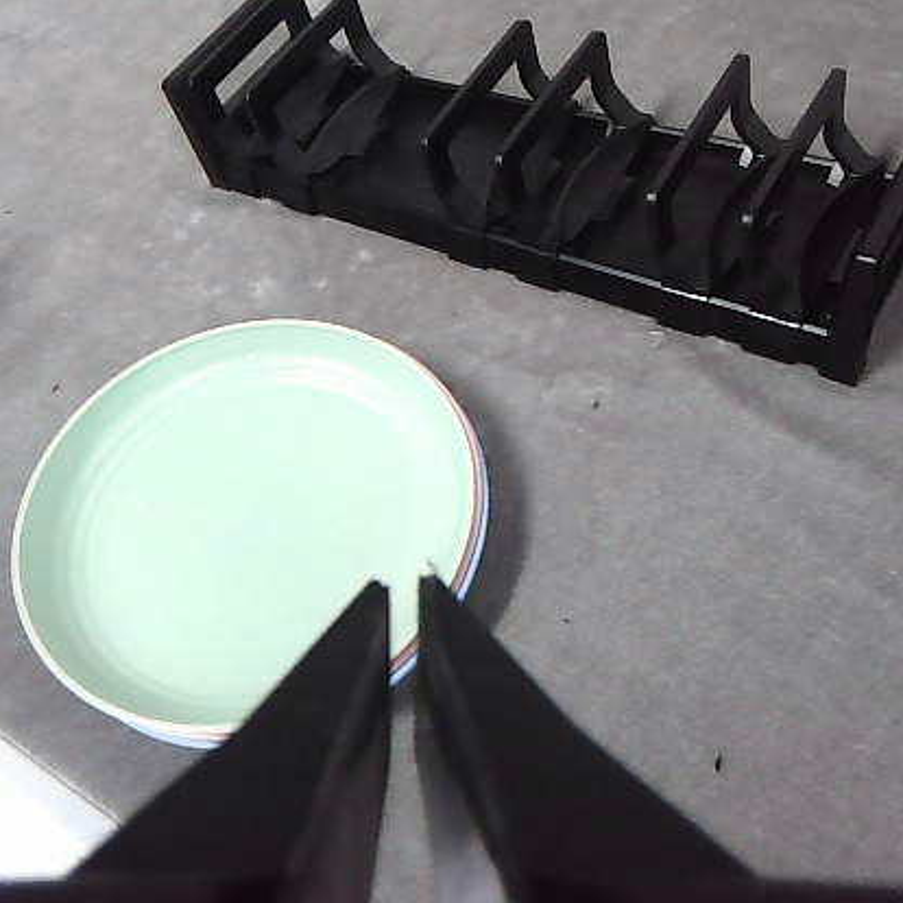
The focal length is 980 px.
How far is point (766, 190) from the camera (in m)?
0.410
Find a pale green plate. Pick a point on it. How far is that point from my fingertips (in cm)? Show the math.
Where the fingertips would meet: at (406, 612), depth ≈ 12.3 cm
Pale green plate: at (262, 467), depth ≈ 47.4 cm
Forward = object depth − fingertip depth = 47.4 − 12.3 = 35.1 cm
Right of the fingertips ≈ -6.7 cm
Down from the fingertips ≈ 1.5 cm
Total distance = √(forward² + right² + down²) = √(35.1² + (-6.7)² + 1.5²) = 35.8 cm
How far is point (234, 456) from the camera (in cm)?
48.2
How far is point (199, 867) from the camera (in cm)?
6.8
